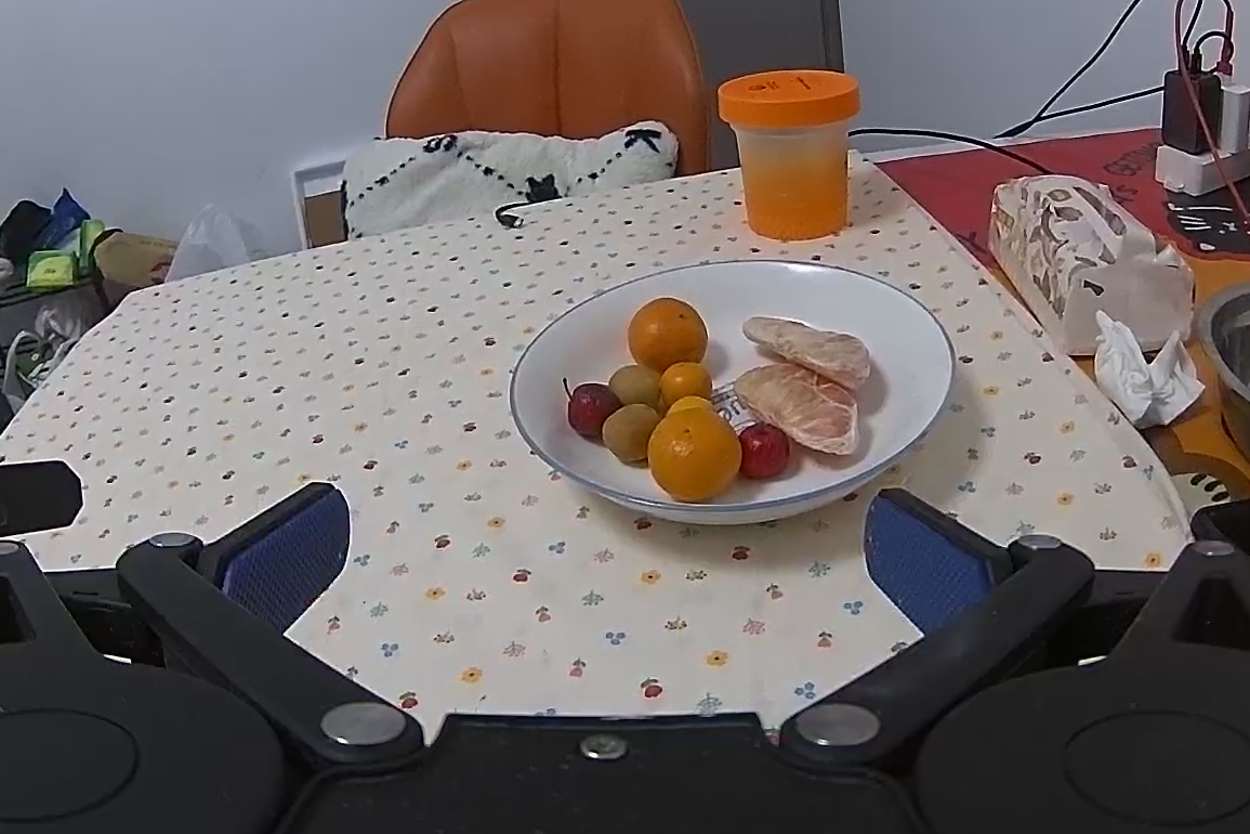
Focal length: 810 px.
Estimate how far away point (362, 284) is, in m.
0.62
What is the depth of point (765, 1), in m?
1.80
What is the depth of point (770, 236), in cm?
57.3
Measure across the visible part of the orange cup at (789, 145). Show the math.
Real size: about 11.9 cm
Opposite edges: (789, 72), (789, 239)
Apparent size = 239 - 72 = 167 px
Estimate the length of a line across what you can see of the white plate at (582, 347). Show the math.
Real size: about 19.5 cm
Opposite edges: (510, 392), (948, 392)
Apparent size = 948 - 510 = 438 px
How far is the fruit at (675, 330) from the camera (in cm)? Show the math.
Real size: about 3.9 cm
Opposite edges: (629, 346), (702, 322)
Apparent size = sqrt((702 - 629)^2 + (346 - 322)^2) = 77 px
Depth = focal length * real size / apparent size = 810 * 3.9 / 77 = 41.0 cm
